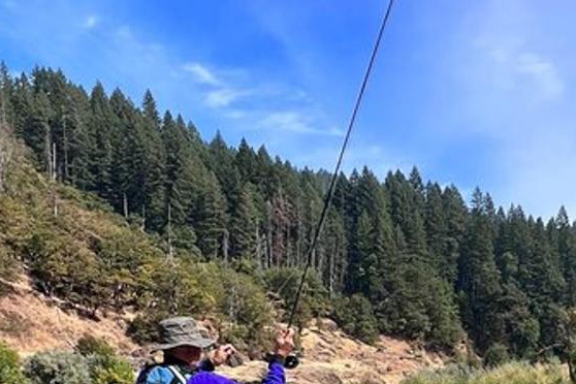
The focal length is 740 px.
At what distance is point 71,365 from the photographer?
1496 inches

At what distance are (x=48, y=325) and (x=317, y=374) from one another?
74.3ft

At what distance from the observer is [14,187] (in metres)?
78.8

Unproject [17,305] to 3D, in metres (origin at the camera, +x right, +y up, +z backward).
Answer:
(-19.04, -8.11, -55.06)

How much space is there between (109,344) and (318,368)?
1948 cm

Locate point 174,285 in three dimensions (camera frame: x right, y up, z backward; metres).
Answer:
(-9.88, -8.39, -67.34)

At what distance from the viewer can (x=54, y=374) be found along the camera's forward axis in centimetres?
3777

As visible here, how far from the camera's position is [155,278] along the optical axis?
2625 inches

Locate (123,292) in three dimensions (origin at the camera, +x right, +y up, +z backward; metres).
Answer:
(-13.91, -8.71, -65.37)

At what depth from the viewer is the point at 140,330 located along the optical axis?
6108 cm

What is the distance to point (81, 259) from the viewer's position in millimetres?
62396

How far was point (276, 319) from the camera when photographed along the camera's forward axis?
2960 inches

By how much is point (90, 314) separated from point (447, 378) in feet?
125

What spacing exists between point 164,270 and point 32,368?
98.4 ft

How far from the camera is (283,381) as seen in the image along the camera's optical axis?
14.3ft

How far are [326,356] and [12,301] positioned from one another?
29989 millimetres

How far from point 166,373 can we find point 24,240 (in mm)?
58820

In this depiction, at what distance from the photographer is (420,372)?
1296 inches
